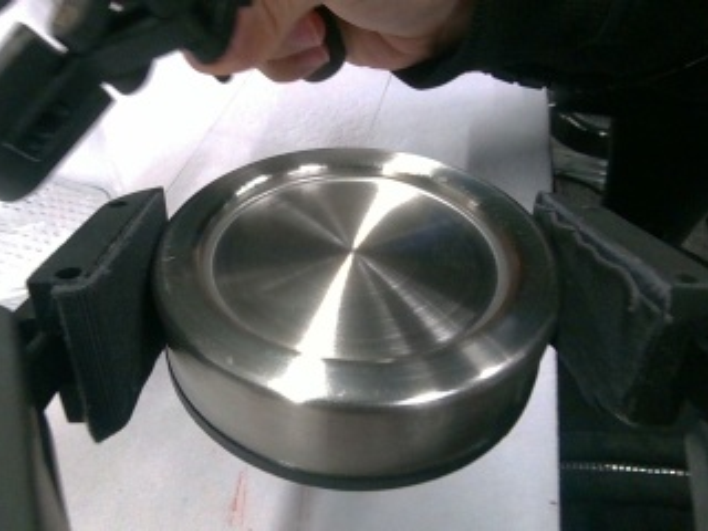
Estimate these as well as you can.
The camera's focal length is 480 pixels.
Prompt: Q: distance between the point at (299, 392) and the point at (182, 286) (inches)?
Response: approx 1.2 inches

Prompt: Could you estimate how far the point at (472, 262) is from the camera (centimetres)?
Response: Roughly 9.2 centimetres.

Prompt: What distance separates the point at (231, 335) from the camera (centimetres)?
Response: The depth is 7.5 centimetres.

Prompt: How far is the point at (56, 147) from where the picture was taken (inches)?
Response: Roughly 4.6 inches.

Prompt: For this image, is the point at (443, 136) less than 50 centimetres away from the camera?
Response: Yes

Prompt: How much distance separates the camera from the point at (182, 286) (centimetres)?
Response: Close to 8.2 centimetres.

